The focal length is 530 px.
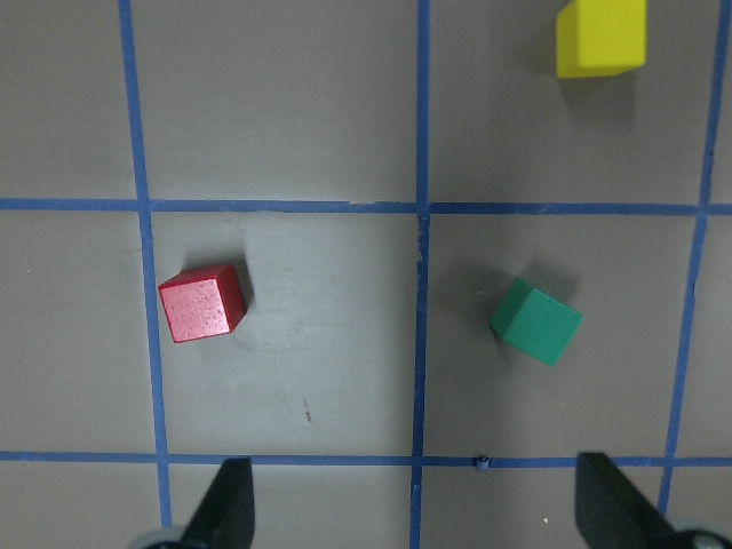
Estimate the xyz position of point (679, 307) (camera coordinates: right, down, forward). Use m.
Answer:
(0.278, 0.027, 0.474)

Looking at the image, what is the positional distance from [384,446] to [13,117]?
43.0cm

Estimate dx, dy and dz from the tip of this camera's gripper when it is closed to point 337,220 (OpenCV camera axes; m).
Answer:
(-0.039, -0.106, 0.296)

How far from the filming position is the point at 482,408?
49.3 centimetres

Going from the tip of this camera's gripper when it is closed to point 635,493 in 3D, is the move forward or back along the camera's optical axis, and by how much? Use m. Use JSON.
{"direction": "back", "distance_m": 0.040}

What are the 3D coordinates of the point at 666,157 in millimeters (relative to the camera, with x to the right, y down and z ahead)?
(251, -101, 448)

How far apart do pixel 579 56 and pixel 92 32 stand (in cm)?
38.0

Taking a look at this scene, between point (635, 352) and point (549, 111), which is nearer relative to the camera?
point (549, 111)

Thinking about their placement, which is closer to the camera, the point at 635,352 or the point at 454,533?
the point at 635,352

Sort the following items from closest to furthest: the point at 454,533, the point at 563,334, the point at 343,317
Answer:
the point at 563,334, the point at 343,317, the point at 454,533

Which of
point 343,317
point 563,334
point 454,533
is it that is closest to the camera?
point 563,334

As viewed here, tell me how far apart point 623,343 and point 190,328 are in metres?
0.379

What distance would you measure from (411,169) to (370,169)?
1.37 inches

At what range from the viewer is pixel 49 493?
50.9cm

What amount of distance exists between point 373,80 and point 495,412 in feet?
1.031

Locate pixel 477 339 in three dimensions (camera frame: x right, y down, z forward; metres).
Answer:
(0.098, 0.056, 0.479)

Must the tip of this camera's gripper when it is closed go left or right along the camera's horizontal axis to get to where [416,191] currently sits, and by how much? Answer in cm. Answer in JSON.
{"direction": "right", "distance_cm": 2.8}

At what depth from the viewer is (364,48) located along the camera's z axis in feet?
1.407

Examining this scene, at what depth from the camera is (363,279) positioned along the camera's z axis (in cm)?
46.7

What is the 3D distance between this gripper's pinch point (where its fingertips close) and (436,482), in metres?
0.378

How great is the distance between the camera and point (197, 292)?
0.419m

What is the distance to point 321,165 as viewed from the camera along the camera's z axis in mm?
447

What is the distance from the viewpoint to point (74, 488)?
1.666 ft

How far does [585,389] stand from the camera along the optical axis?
0.490 m

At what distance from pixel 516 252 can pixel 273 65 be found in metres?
0.257

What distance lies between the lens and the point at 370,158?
1.463ft

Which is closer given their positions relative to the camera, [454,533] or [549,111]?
[549,111]
